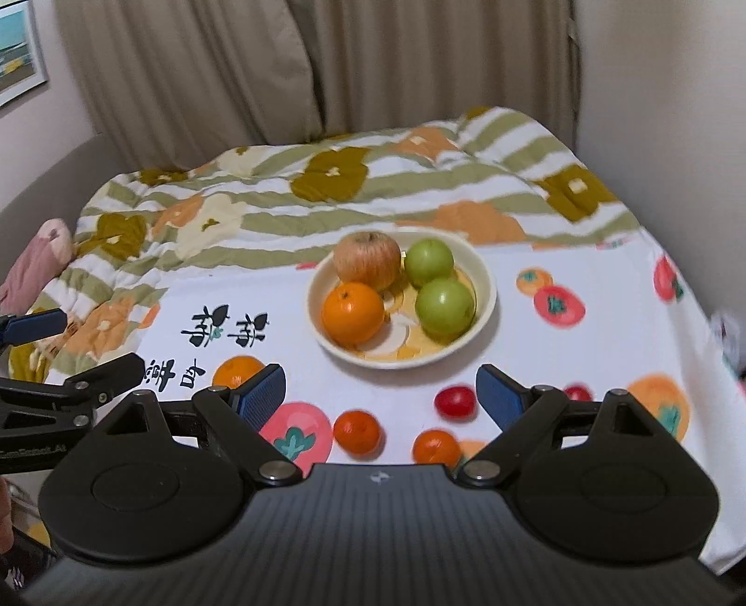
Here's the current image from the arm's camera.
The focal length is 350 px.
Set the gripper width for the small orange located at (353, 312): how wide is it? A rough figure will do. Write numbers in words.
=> Six centimetres.
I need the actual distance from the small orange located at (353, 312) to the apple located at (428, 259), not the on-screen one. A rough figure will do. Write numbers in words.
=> Ten centimetres.
